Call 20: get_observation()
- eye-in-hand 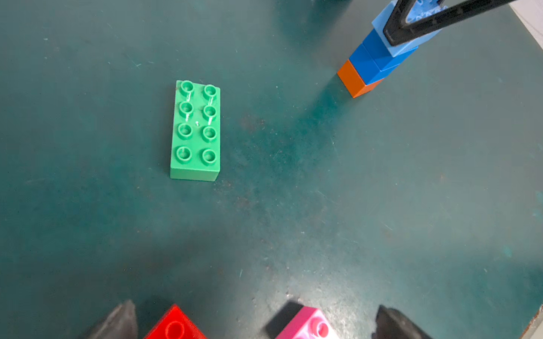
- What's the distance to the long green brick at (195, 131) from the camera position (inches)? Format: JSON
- {"result_in": 6.6}
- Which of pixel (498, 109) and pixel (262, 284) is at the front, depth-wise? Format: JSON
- {"result": "pixel (262, 284)"}
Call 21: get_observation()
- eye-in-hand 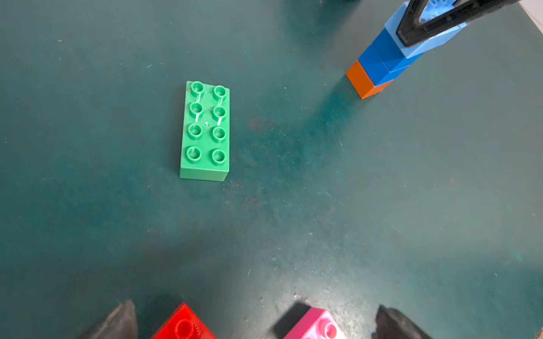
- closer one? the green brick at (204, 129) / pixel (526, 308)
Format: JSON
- {"result": "green brick at (204, 129)"}
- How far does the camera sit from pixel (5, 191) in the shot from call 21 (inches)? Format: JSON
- {"result_in": 5.2}
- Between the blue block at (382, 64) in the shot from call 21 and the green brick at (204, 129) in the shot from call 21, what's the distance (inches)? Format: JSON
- {"result_in": 6.6}
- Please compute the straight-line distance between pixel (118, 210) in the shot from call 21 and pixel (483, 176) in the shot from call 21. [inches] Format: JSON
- {"result_in": 13.7}
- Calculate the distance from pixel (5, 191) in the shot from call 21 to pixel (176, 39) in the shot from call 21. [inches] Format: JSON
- {"result_in": 6.1}
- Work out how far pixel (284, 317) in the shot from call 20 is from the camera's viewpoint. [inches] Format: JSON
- {"result_in": 6.4}
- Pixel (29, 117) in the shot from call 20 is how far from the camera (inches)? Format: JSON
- {"result_in": 5.9}
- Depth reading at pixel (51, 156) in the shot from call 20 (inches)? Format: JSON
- {"result_in": 5.7}
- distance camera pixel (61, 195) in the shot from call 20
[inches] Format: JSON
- {"result_in": 5.5}
